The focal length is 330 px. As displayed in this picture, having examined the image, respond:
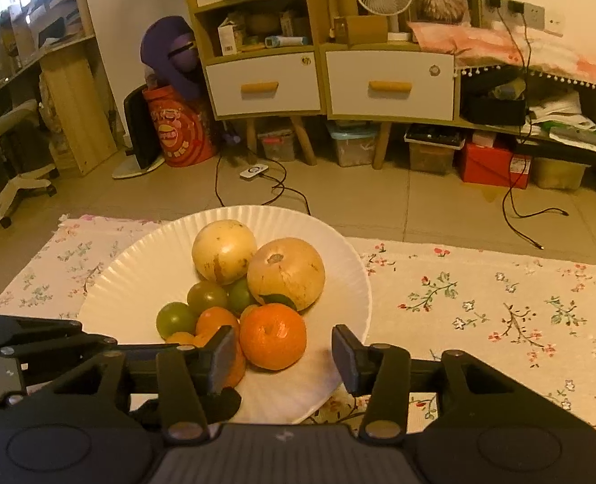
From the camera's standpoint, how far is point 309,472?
0.141 ft

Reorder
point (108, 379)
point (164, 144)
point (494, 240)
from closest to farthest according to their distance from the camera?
point (108, 379)
point (494, 240)
point (164, 144)

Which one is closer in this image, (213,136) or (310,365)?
(310,365)

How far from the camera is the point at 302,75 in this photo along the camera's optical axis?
0.895m

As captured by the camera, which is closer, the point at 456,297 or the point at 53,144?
the point at 456,297

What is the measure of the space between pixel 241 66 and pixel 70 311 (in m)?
0.900

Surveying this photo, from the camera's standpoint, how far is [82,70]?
1301 mm

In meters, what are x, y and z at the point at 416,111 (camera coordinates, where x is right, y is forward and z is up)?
(0.342, 0.866, 0.374)

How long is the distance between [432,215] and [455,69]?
414mm

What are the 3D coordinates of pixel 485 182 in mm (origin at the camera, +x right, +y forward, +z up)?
(586, 916, 188)

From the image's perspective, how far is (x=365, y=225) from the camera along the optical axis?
84.2 cm

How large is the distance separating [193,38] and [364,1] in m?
0.585

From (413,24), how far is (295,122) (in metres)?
0.501

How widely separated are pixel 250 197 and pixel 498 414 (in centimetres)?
99.3

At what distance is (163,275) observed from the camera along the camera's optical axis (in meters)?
0.261

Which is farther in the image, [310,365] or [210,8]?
[210,8]

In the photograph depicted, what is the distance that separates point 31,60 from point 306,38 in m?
1.333

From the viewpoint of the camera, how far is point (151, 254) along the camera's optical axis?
267 mm

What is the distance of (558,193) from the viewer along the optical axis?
0.843 meters

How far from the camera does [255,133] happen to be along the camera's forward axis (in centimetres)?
111.3

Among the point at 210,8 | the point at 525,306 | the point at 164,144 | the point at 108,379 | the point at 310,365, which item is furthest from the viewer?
the point at 164,144

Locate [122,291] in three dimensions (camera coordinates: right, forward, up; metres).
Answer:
(-0.141, 0.241, -0.039)

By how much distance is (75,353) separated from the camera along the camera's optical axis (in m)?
0.135
